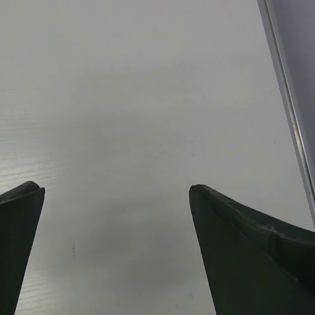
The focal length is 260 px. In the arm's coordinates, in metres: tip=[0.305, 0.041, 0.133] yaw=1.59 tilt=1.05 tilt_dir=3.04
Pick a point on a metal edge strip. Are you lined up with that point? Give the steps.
Metal edge strip: at (292, 119)
Where the gripper would land if lowered straight down: (91, 194)
Error right in the image ~ 0.288 m
Error up in the image ~ 0.111 m
Image right, in the arm's axes = (cos(yaw), sin(yaw)) = (cos(1.59), sin(1.59)) = (-0.019, 1.000)
Image up, in the arm's axes = (-sin(yaw), cos(yaw)) = (-1.000, -0.019)
Move = error right * image right + error up * image up = 0.288 * (-0.019, 1.000) + 0.111 * (-1.000, -0.019) = (-0.116, 0.286) m
Target = tip + move = (0.305, 0.041) + (-0.116, 0.286) = (0.189, 0.327) m
Length of the move = sqrt((-0.116)**2 + 0.286**2) = 0.309 m
Lined up (within 0.02 m)? 0.309 >= 0.02, so no
